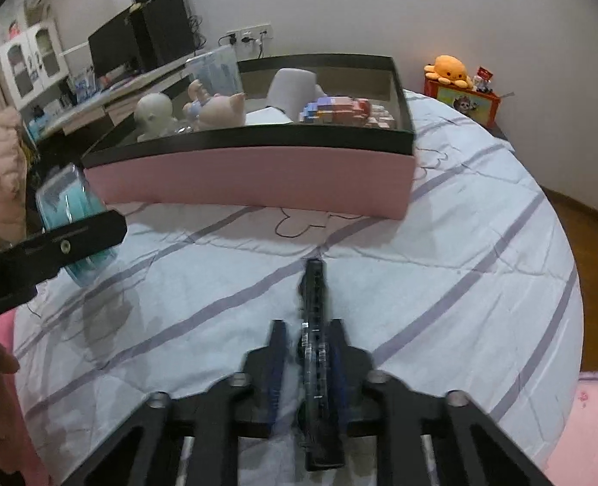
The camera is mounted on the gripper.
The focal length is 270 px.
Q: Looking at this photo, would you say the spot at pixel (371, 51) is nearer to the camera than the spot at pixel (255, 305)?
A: no
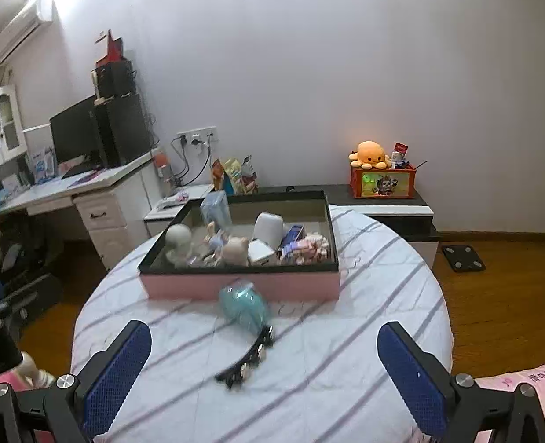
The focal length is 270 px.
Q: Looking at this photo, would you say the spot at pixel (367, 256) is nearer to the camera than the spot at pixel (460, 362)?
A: yes
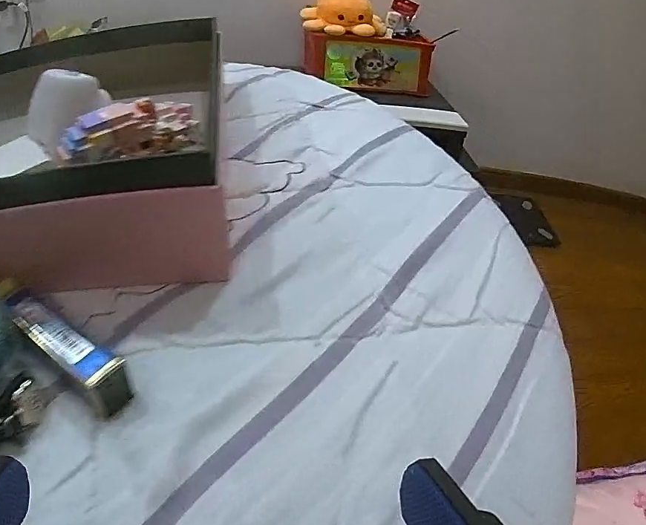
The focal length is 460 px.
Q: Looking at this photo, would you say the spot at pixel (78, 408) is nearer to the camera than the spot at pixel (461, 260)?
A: yes
